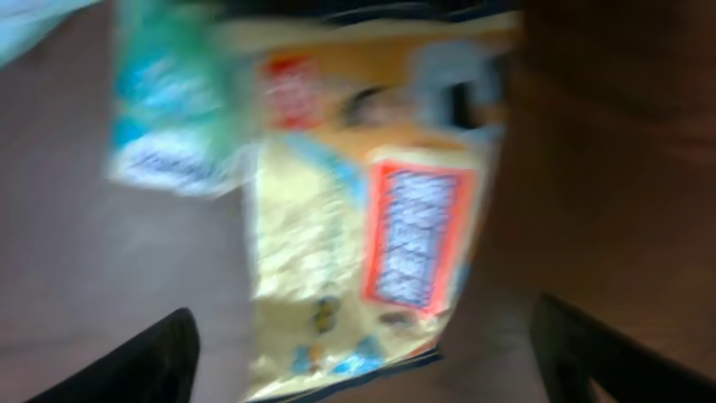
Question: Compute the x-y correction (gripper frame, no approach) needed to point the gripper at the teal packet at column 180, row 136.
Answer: left by 66 millimetres and up by 36 millimetres

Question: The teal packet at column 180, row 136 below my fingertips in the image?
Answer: no

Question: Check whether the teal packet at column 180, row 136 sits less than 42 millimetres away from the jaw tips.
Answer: no

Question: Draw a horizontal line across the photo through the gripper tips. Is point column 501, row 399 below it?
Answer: yes

